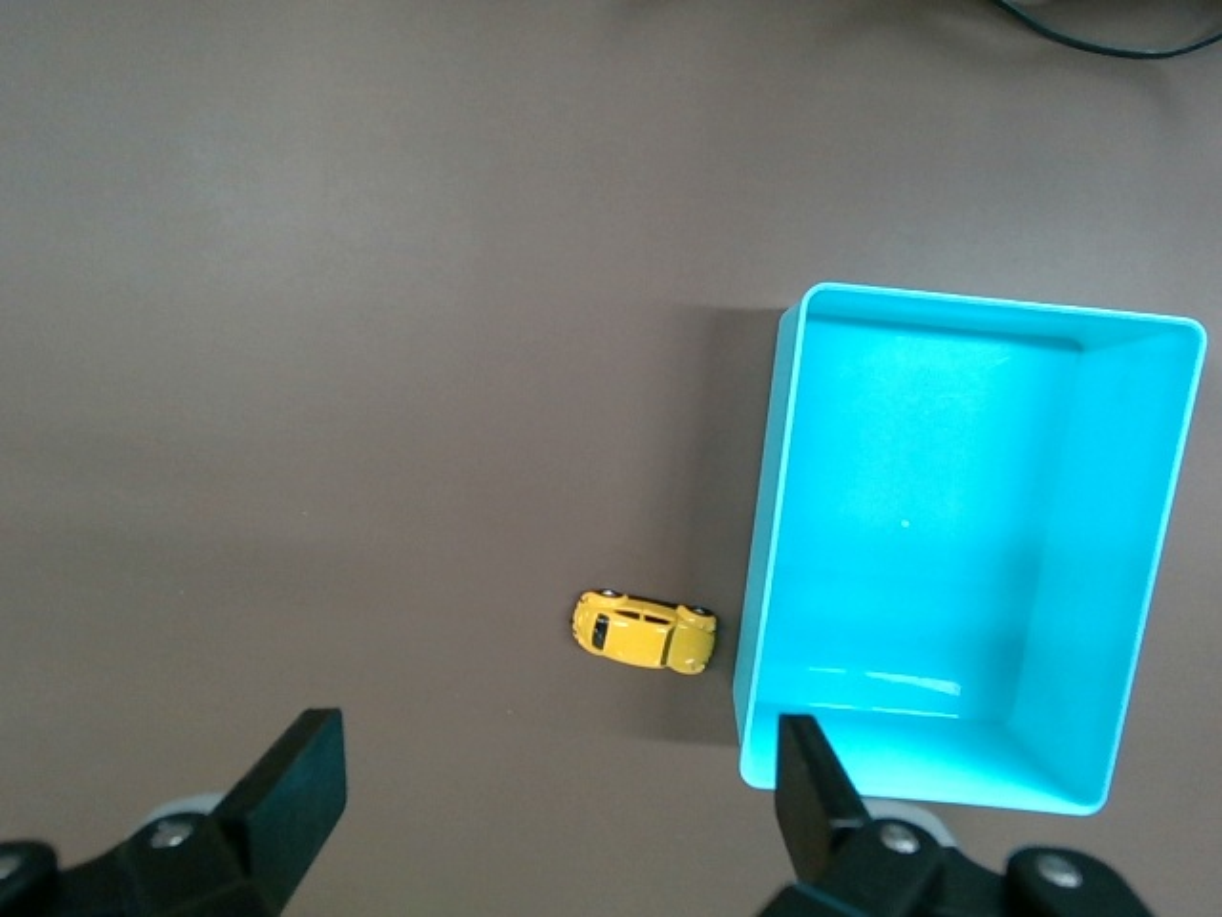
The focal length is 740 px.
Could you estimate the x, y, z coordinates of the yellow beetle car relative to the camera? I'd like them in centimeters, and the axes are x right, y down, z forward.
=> [0.7, 12.1, 53.4]
